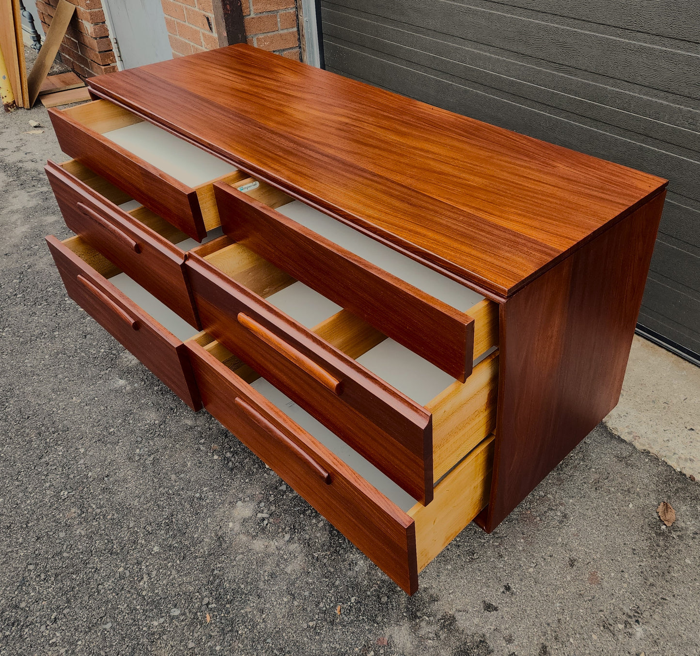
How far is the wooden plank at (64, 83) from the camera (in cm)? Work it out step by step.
Opposite edges: (39, 91), (84, 83)
Physical size ≈ 30.9 cm
Size in the image = √((84 − 39)² + (91 − 83)²) = 46 px
Focal length ≈ 590 px
Depth = focal length × physical size / size in the image = 590 × 30.9 / 46 = 396.3 cm
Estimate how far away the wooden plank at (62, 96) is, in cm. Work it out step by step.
Opposite edges: (41, 102), (88, 92)
Physical size ≈ 30.8 cm
Size in the image = √((88 − 41)² + (102 − 92)²) = 48 px
Depth = focal length × physical size / size in the image = 590 × 30.8 / 48 = 378.6 cm
